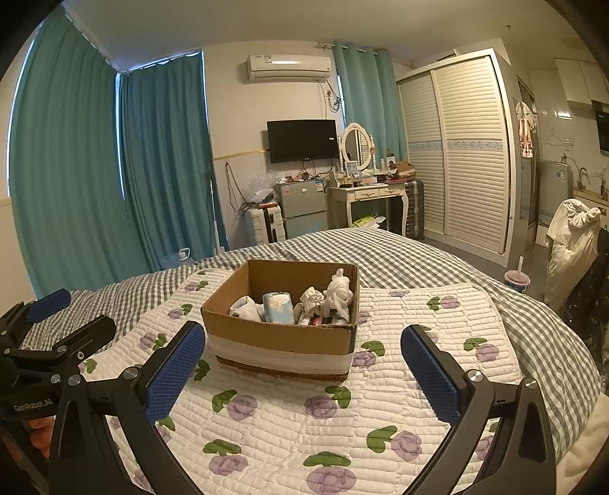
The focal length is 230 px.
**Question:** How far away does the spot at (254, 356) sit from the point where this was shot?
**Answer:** approx. 30.8 cm

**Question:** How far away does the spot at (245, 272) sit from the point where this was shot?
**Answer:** approx. 45.6 cm

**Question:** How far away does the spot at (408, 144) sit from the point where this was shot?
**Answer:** approx. 251.9 cm

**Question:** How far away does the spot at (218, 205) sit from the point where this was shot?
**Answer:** approx. 215.5 cm

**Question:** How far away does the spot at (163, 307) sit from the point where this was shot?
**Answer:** approx. 50.4 cm

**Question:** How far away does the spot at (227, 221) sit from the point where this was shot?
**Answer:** approx. 222.5 cm

